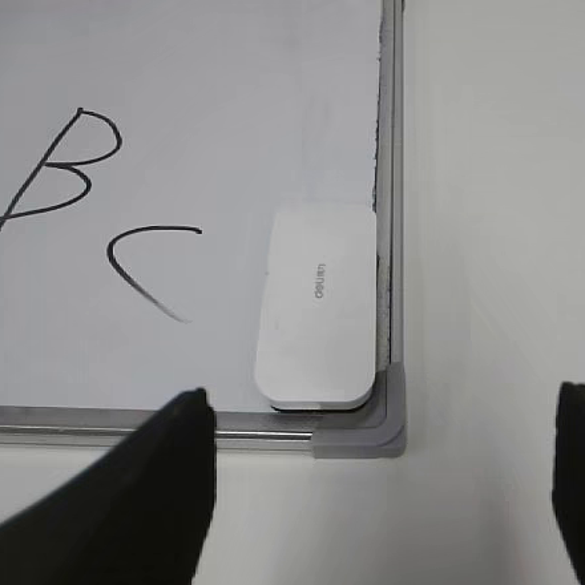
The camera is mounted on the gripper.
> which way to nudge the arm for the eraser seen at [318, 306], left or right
left
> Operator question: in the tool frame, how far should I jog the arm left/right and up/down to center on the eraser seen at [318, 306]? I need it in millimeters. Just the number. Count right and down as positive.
(-31, 78)
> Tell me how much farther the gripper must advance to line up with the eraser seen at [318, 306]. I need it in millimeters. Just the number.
219
